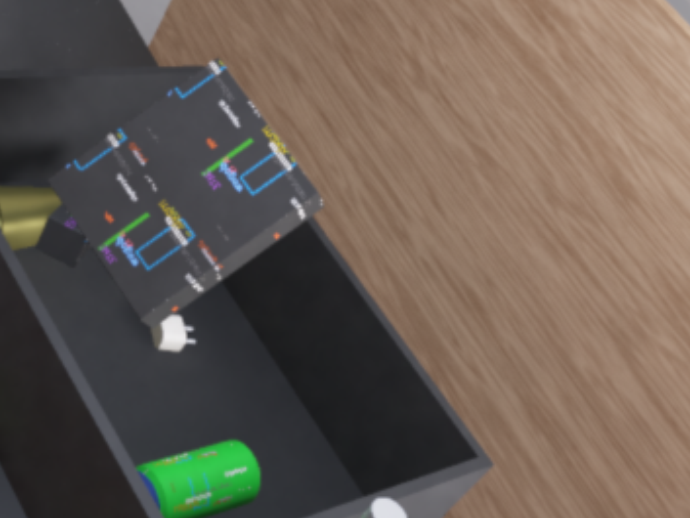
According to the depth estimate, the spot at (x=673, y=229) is 1.36 m from the camera.
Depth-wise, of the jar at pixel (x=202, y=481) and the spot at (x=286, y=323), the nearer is the jar at pixel (x=202, y=481).
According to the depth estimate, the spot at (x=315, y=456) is 1.39 m from the camera.
